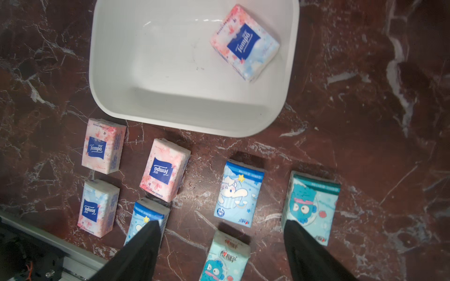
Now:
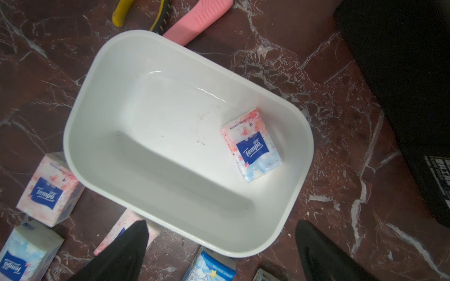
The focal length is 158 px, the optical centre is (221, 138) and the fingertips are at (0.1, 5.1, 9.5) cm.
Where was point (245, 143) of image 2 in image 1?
[235, 40]
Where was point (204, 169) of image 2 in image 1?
[210, 91]
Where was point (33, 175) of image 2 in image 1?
[85, 137]
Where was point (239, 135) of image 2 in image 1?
[227, 36]
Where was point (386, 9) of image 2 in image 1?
out of view
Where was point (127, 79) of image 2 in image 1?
[127, 38]
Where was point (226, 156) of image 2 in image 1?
[226, 71]
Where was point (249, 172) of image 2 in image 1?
[247, 67]
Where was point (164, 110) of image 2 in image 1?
[162, 54]
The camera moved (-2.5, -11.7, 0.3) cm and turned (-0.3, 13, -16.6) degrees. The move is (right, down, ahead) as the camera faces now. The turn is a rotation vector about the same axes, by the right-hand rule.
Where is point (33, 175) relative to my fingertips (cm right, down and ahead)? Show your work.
In image 1: (85, 137)
Lens distortion: small
With the camera's turn undone = (85, 137) rotated by (0.3, -13, 16.6) degrees = (15, 80)
Disparity in y = 80 - 175 = -95 px
Pixels from centre = 80 - 138 = -58 px
Depth = (focal length * move down - pixels from centre * move ahead) / disparity = (158 * (-11.7) - (-58) * 0.3) / (-95) = (-1848.6 - (-17.4)) / (-95) = -1831.2 / (-95) = 19.3 cm
Right of the camera ≈ -23.0 cm
Down from the camera ≈ 4.3 cm
Offset = (right, down, depth) - fingertips = (-23.0, 4.3, 19.3) - (0.1, 5.1, 9.5) = (-23.1, -0.8, 9.8) cm
If I closed now, would that point be between the fingertips? no
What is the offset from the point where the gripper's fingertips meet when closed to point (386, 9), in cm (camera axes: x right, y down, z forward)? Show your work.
In image 1: out of view, so can't triangulate
Depth by eye ≈ 16.5 cm
Right of the camera ≈ 17.3 cm
Down from the camera ≈ -12.5 cm
Offset = (right, down, depth) - fingertips = (17.3, -12.5, 16.5) - (0.1, 5.1, 9.5) = (17.2, -17.6, 7.0) cm
If I closed now, would that point be between the fingertips? no
